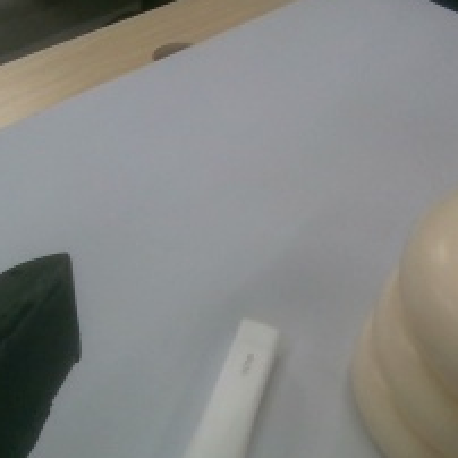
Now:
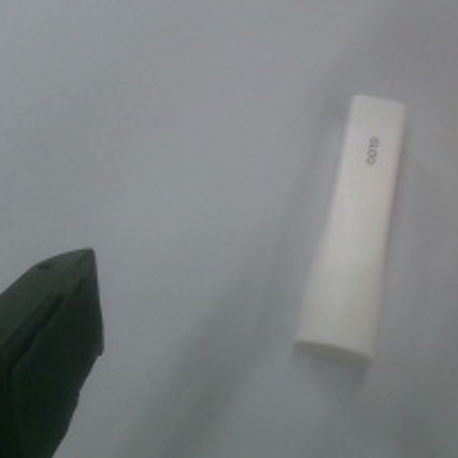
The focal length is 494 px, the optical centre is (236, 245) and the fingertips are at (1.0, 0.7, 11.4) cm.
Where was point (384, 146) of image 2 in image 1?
[257, 362]
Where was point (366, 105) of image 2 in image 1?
[249, 328]
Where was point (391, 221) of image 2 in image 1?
[253, 424]
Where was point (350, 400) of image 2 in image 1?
out of view
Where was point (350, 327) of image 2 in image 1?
out of view
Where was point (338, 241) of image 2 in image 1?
[205, 435]
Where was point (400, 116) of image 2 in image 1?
[273, 340]
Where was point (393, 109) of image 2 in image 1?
[268, 334]
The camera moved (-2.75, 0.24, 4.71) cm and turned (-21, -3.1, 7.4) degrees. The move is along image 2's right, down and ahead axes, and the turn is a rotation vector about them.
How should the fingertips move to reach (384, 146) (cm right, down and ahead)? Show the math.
Same point in image 1: (257, 362)
Lens distortion: small
With the camera's turn undone = (257, 362) rotated by (21, 3.1, -7.4) degrees = (287, 174)
Parallax in x = 287 - 384 = -97 px
Pixels from centre = 287 - 236 = 51 px
Depth = (focal length * move right - pixels from centre * move ahead) / parallax = (494 * (-2.75) - 51 * 4.71) / (-97) = (-1358.5 - 240.21) / (-97) = -1598.71 / (-97) = 16.5 cm
Right of the camera = (x - centre x) * depth / focal length = (384 - 236) * 16.5 / 494 = 4.9 cm
Down from the camera = (y - centre y) * depth / focal length = (146 - 245) * 16.5 / 494 = -3.3 cm
From the fingertips = (right, down, depth) - fingertips = (4.9, -3.3, 16.5) - (1.0, 0.7, 11.4) = (3.9, -4.0, 5.1) cm
Is that point where the fingertips would close? no
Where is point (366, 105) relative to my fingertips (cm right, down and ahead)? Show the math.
Same point in image 1: (249, 328)
Lens distortion: small
With the camera's turn undone = (249, 328) rotated by (21, 3.1, -7.4) degrees = (275, 141)
Parallax in x = 275 - 366 = -91 px
Pixels from centre = 275 - 236 = 39 px
Depth = (focal length * move right - pixels from centre * move ahead) / parallax = (494 * (-2.75) - 39 * 4.71) / (-91) = (-1358.5 - 183.69) / (-91) = -1542.19 / (-91) = 16.9 cm
Right of the camera = (x - centre x) * depth / focal length = (366 - 236) * 16.9 / 494 = 4.4 cm
Down from the camera = (y - centre y) * depth / focal length = (105 - 245) * 16.9 / 494 = -4.8 cm
From the fingertips = (right, down, depth) - fingertips = (4.4, -4.8, 16.9) - (1.0, 0.7, 11.4) = (3.4, -5.5, 5.5) cm
Is that point where the fingertips would close? no
